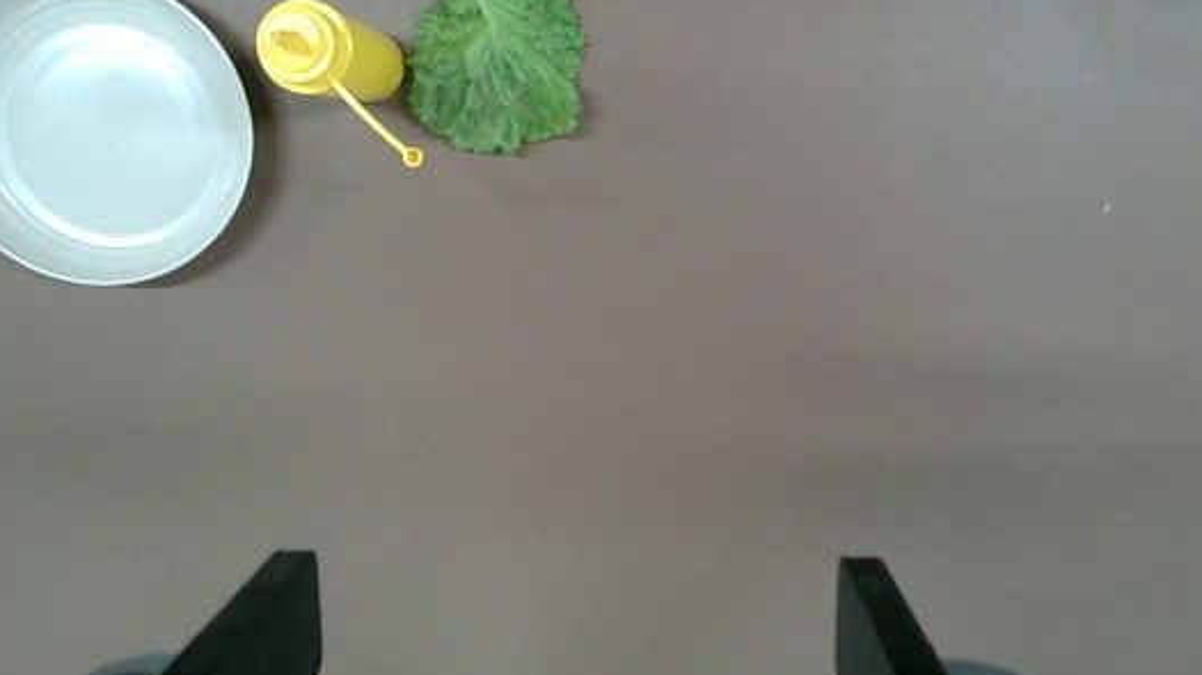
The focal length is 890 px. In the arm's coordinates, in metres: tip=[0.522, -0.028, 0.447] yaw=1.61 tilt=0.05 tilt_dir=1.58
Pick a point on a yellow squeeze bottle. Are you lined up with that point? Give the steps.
Yellow squeeze bottle: pixel (314, 51)
Where the gripper would land: (592, 265)
Error right in the image ≈ -0.134 m
Error up in the image ≈ 0.129 m
Image right, in the arm's axes = (cos(yaw), sin(yaw)) = (cos(1.61), sin(1.61)) = (-0.039, 0.999)
Image up, in the arm's axes = (-sin(yaw), cos(yaw)) = (-0.999, -0.039)
Move = error right · image right + error up · image up = -0.134 · (-0.039, 0.999) + 0.129 · (-0.999, -0.039) = (-0.124, -0.139) m
Goal = tip + move = (0.522, -0.028) + (-0.124, -0.139) = (0.398, -0.167) m
Distance to move = √((-0.124)² + (-0.139)²) = 0.186 m
Lined up (within 0.02 m)? 0.186 ≥ 0.02, so no
